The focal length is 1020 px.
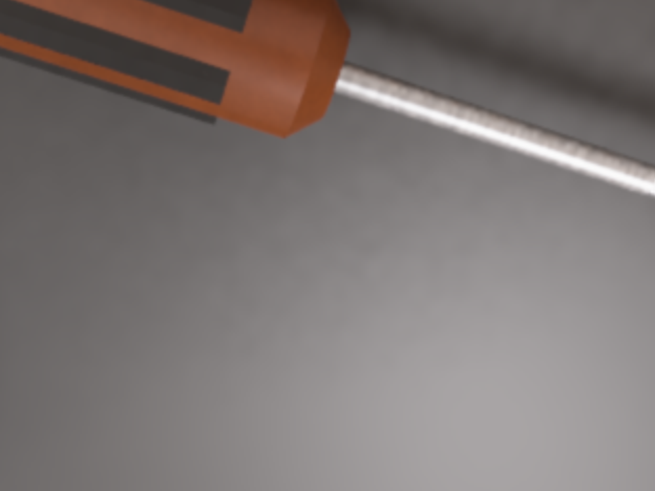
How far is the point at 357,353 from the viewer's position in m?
0.126

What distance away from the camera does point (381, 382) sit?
0.128 m

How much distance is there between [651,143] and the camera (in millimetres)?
114

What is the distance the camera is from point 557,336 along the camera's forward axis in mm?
125

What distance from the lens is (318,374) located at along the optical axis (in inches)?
5.00
